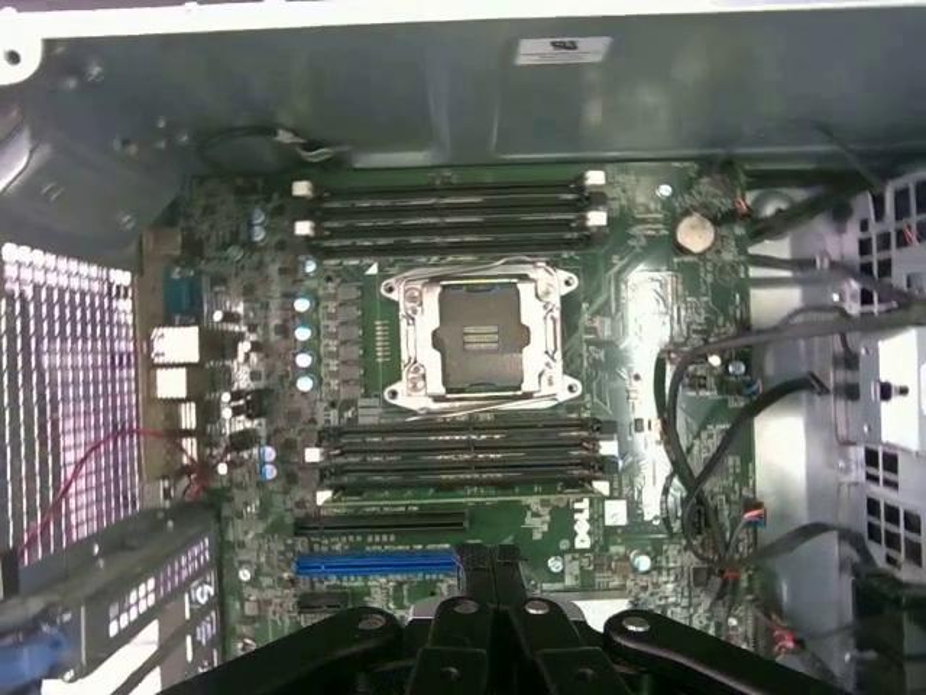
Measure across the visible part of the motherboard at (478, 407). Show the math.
True span ≈ 24.6 cm
Opposite edges: (177, 413), (654, 404)
Span in pixels = √((654 − 177)² + (413 − 404)²) = 477 px
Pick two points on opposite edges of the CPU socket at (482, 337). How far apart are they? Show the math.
True span ≈ 8.4 cm
Opposite edges: (400, 341), (561, 335)
Span in pixels = √((561 − 400)² + (341 − 335)²) = 161 px
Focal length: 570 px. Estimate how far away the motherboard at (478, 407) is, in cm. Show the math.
Depth = focal length × true span / span in pixels = 570 × 24.6 / 477 = 29.4 cm
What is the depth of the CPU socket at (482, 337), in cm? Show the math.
Depth = focal length × true span / span in pixels = 570 × 8.4 / 161 = 29.7 cm
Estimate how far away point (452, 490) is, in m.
0.300
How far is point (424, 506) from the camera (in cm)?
30.1
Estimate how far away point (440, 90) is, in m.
0.214
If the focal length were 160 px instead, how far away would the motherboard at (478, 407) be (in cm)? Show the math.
Depth = focal length × true span / span in pixels = 160 × 24.6 / 477 = 8.3 cm
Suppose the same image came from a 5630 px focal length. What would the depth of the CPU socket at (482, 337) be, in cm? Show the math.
Depth = focal length × true span / span in pixels = 5630 × 8.4 / 161 = 293.7 cm
